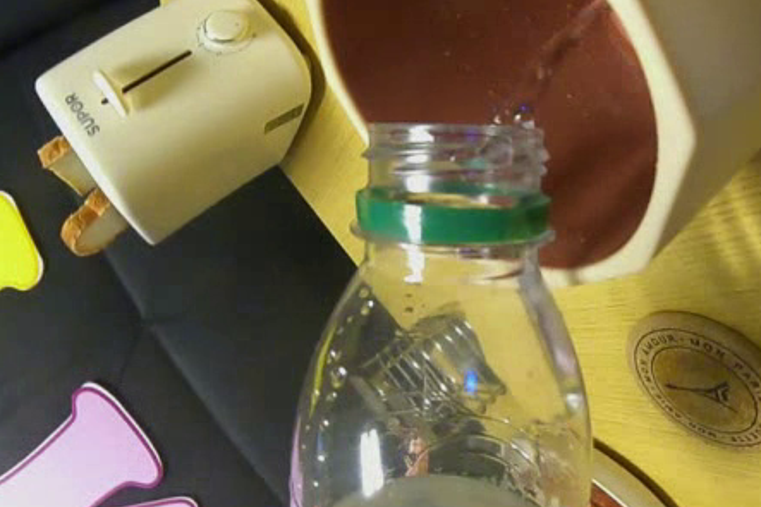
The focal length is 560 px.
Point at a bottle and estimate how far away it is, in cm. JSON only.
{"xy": [440, 439], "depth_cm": 9.1}
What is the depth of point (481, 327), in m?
0.090
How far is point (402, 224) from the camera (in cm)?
8.5
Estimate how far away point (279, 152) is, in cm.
46.1
